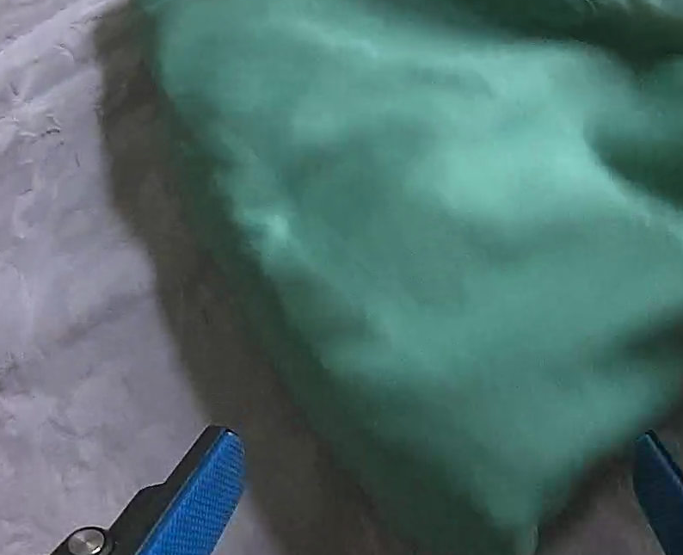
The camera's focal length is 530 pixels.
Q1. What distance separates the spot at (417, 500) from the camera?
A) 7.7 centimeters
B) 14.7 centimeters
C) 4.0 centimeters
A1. B)

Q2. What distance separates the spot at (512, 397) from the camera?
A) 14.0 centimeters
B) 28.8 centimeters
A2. A)

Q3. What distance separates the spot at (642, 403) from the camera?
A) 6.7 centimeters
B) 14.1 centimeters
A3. B)

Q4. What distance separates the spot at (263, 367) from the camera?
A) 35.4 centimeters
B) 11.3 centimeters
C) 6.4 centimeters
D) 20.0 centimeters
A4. D)

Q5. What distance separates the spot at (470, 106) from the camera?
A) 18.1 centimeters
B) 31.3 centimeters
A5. A)

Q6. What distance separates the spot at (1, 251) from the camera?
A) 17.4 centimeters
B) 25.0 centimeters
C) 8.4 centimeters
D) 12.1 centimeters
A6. B)

